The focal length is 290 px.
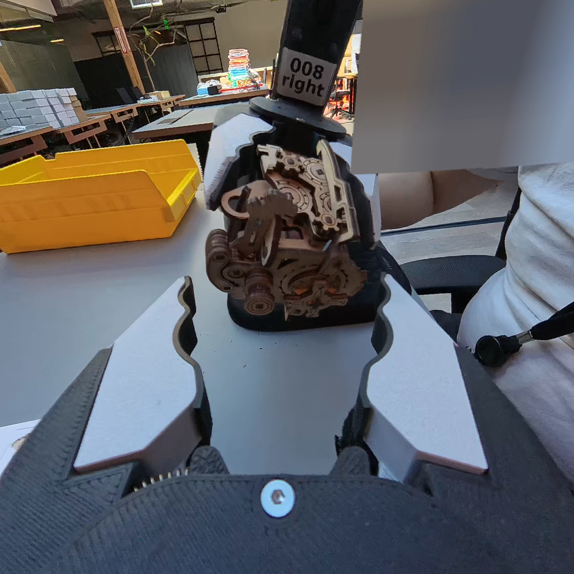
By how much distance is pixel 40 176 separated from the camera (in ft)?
1.777

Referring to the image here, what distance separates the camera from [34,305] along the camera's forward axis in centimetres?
33.2

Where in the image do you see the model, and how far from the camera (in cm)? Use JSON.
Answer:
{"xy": [289, 245], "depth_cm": 11.7}

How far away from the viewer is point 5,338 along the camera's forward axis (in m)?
0.289

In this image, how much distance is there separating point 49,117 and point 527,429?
352.6 cm

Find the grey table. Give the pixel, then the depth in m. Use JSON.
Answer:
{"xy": [38, 327], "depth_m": 0.298}

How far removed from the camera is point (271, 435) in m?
0.185

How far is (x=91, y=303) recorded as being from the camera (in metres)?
0.325

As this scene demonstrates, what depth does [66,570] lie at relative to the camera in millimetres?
41

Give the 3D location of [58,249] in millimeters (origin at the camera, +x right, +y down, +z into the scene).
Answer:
(-355, -56, 450)

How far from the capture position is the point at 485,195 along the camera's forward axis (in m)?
2.279

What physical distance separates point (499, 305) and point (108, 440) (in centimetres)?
33.8

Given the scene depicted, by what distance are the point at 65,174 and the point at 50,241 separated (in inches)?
7.96

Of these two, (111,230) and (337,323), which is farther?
(111,230)

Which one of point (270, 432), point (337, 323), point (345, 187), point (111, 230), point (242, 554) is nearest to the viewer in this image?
point (242, 554)

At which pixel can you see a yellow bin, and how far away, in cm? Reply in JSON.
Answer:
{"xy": [75, 194], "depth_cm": 39.4}

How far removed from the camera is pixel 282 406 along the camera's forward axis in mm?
201

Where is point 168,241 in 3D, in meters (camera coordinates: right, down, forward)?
(-0.178, -0.067, 0.439)

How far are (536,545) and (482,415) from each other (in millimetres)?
25

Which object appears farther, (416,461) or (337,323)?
(337,323)
